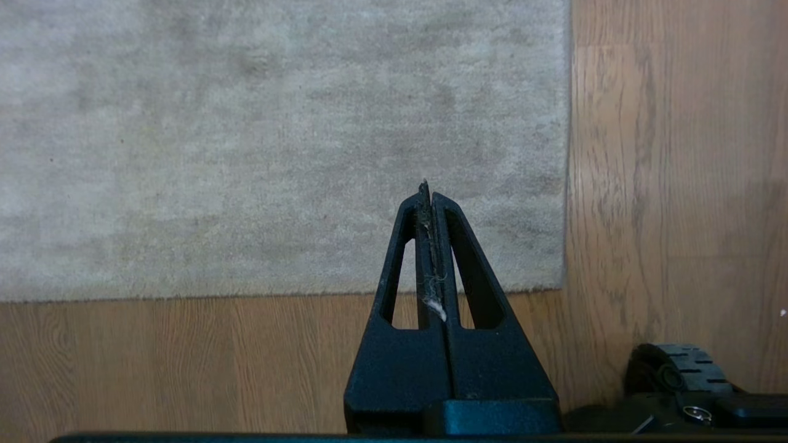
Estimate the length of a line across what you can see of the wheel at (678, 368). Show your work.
Physical size ≈ 11.2 cm
Edge pixels: (627, 368), (719, 368)
Size in pixels = 719 − 627 = 92 px
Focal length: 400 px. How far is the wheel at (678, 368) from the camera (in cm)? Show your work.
Depth = focal length × physical size ÷ size in pixels = 400 × 11.2 ÷ 92 = 48.7 cm
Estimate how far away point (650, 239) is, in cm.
56.8
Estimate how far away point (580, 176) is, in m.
0.57
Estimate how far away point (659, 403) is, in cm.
39.6
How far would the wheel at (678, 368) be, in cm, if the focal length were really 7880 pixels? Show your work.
Depth = focal length × physical size ÷ size in pixels = 7880 × 11.2 ÷ 92 = 959.3 cm
